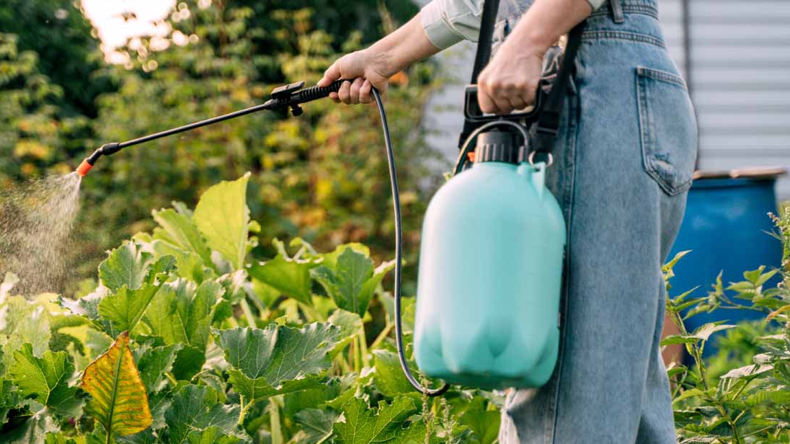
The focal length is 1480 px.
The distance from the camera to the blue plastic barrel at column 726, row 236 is 401.8 centimetres.
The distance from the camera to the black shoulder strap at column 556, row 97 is 196.8 centimetres.
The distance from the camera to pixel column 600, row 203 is 197.1 centimetres.
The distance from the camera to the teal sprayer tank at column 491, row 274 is 188.1 centimetres.
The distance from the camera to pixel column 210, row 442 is 219.2 centimetres.
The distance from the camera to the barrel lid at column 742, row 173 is 398.5 centimetres.
